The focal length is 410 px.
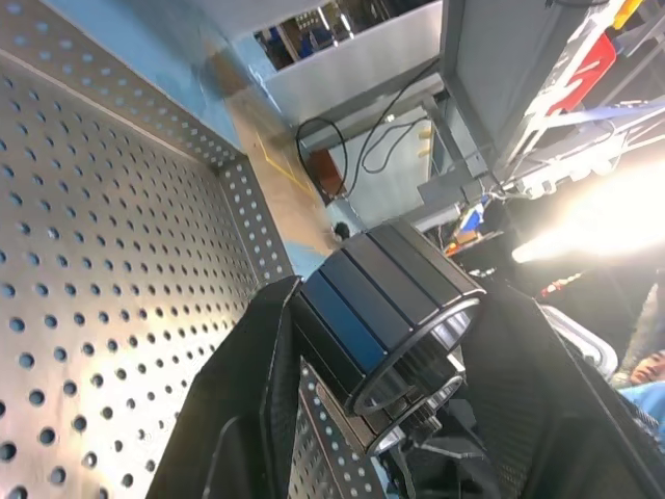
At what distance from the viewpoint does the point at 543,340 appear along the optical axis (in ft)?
0.22

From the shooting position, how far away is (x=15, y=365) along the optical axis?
0.489 ft

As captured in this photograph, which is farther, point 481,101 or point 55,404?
point 481,101

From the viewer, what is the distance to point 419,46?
920 millimetres

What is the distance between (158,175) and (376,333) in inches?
11.35

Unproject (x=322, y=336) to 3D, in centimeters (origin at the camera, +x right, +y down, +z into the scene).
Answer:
(-0.2, 1.6, 7.8)

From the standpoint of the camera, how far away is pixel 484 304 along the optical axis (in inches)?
3.02

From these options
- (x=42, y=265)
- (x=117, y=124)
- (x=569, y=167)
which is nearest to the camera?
(x=42, y=265)

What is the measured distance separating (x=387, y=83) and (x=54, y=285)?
941 mm

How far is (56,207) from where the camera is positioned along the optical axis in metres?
0.20

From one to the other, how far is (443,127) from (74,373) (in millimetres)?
1060

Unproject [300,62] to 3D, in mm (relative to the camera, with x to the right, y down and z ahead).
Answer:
(-74, -418, 896)

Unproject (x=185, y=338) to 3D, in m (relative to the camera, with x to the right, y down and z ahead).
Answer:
(-0.094, 0.055, 0.256)

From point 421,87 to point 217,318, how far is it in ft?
2.97

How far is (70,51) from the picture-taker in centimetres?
22.8

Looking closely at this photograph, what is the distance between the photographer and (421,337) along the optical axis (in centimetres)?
7.4

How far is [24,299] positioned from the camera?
0.537 ft

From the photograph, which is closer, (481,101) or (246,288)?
(246,288)

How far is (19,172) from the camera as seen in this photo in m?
0.19

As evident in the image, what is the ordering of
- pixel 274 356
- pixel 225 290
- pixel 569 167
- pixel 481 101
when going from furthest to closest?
pixel 569 167 > pixel 481 101 > pixel 225 290 > pixel 274 356

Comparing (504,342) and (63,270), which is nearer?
(504,342)

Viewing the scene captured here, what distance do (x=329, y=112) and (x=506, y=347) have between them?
1021 mm

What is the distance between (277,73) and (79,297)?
2.750 feet
